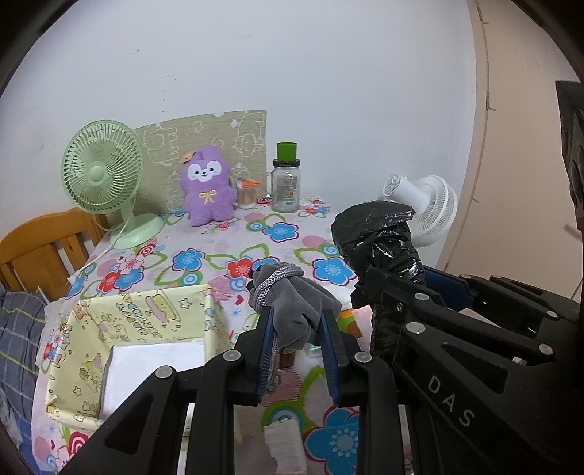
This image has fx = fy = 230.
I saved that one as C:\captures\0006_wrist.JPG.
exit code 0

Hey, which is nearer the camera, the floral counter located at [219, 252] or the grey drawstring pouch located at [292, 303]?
the grey drawstring pouch
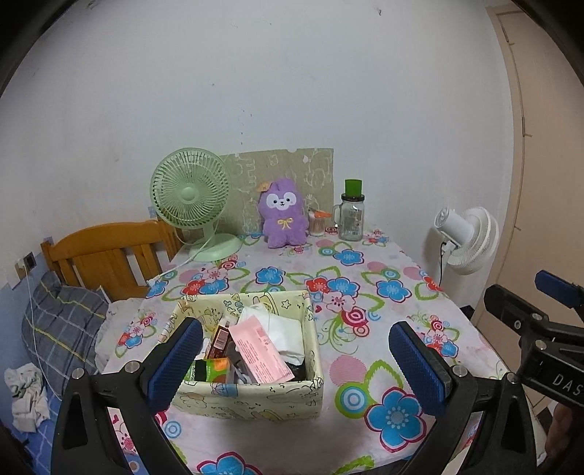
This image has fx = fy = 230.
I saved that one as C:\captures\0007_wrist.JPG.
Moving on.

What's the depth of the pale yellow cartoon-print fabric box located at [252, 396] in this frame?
I'd say 188 millimeters.
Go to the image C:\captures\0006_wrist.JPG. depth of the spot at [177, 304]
That's 217 millimeters.
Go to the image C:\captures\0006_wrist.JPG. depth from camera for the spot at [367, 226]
Estimated at 129 millimeters.
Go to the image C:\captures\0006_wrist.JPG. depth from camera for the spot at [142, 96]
The camera is 397 millimeters from the spot at [142, 96].
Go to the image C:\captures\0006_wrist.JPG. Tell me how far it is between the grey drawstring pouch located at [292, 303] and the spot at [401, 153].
Looks like 888 millimeters.
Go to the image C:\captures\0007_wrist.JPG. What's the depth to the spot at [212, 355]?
I'd say 274 millimeters.
